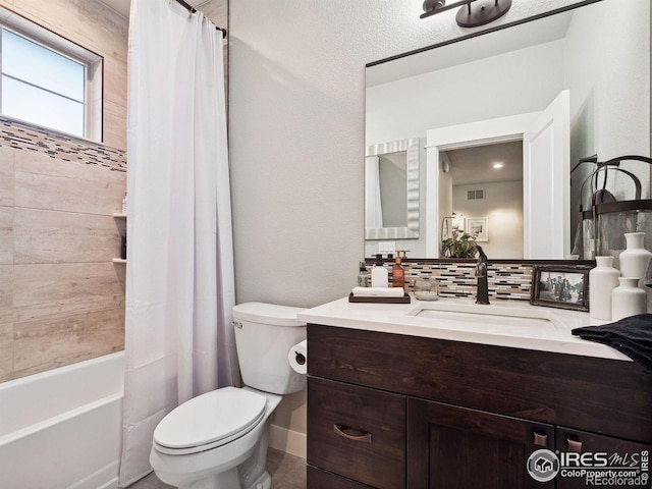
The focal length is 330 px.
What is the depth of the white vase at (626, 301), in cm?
90.2
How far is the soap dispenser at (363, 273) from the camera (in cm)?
150.7
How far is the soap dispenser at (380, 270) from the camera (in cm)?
146.4
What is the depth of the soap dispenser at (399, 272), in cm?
150.8
